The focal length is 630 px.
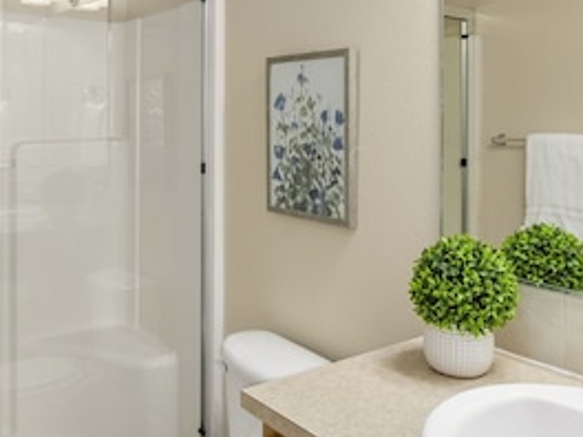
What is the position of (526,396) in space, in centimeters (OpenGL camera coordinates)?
(41, -30, -116)

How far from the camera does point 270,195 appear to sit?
205 centimetres

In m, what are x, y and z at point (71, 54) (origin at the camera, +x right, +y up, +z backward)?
(-0.79, 0.59, -2.19)

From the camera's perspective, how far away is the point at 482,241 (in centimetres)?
141

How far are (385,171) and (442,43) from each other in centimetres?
36

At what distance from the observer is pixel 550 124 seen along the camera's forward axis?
1.29 meters

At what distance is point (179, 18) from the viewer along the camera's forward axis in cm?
222

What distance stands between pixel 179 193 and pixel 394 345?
113 cm

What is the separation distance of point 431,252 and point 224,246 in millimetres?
1164

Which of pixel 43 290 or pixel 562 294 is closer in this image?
pixel 562 294

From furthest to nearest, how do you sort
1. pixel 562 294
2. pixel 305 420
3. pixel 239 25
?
pixel 239 25 > pixel 562 294 > pixel 305 420

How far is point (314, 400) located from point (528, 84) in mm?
770

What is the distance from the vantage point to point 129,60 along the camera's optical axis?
7.46 ft

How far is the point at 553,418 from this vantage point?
3.74 ft

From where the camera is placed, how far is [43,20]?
6.95 feet

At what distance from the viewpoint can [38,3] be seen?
209 centimetres

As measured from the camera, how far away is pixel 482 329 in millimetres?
1238

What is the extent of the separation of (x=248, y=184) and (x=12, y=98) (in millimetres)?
867

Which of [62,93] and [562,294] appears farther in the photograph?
[62,93]

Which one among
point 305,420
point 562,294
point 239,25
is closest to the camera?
point 305,420

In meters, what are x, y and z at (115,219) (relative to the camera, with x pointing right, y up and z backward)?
(-0.66, 0.01, -2.38)

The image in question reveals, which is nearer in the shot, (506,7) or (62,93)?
(506,7)

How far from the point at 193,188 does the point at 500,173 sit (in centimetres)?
126
